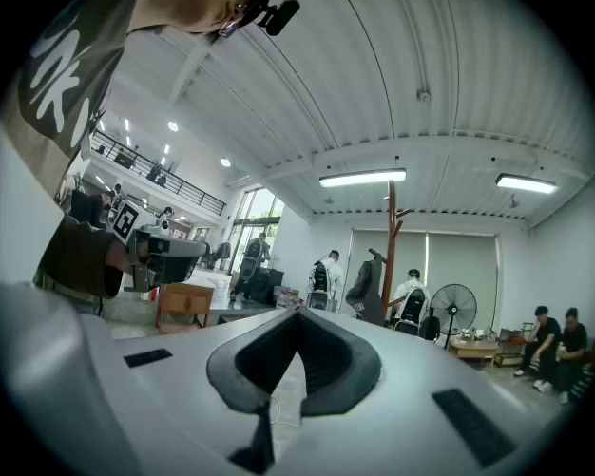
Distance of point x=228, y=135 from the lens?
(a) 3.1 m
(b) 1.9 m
b
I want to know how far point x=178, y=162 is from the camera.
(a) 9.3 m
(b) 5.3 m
b
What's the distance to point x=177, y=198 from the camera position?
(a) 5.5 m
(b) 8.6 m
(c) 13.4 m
a
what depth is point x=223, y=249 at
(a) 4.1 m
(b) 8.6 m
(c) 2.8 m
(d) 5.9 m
d
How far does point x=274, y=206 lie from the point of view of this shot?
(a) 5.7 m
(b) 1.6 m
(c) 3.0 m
a
